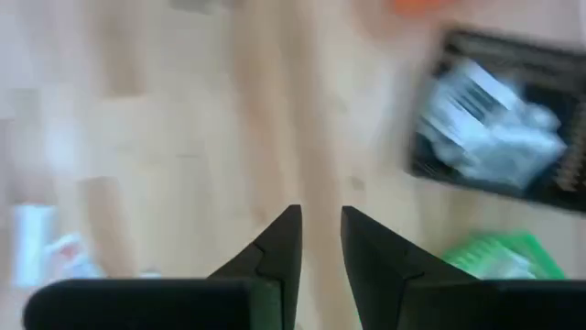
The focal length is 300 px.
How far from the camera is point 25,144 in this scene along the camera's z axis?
0.981ft

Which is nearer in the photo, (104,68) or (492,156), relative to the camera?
(492,156)

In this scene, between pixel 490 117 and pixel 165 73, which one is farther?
pixel 165 73

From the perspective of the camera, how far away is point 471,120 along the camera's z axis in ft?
0.788

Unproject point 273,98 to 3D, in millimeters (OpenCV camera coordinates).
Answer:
(-20, -63, 276)

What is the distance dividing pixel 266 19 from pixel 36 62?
0.233 metres

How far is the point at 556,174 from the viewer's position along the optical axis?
0.244 m

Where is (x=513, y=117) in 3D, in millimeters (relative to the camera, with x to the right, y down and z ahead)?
(175, -39, 237)

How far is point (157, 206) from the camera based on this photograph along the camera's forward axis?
29.4cm

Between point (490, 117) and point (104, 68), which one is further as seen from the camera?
point (104, 68)

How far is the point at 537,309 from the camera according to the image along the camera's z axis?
3.6 centimetres

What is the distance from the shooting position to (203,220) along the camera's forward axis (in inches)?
11.47

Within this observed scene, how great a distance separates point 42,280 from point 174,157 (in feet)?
0.650

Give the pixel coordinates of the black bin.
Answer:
(499, 137)

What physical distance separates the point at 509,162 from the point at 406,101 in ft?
0.315

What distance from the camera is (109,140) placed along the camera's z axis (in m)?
0.292

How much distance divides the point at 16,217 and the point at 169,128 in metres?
0.191

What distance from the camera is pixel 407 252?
70mm
